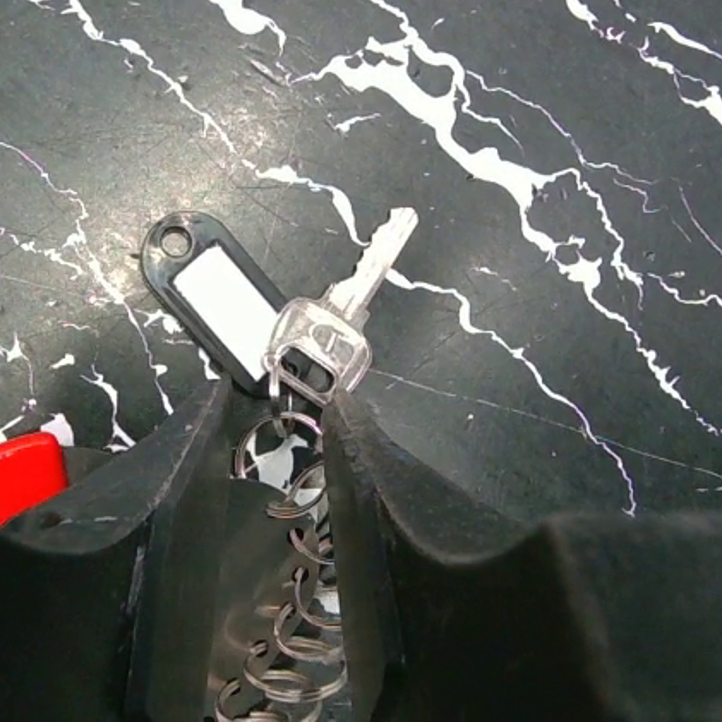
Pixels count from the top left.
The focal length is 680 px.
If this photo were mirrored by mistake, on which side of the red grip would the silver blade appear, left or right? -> left
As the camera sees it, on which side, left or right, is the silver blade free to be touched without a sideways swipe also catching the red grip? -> right
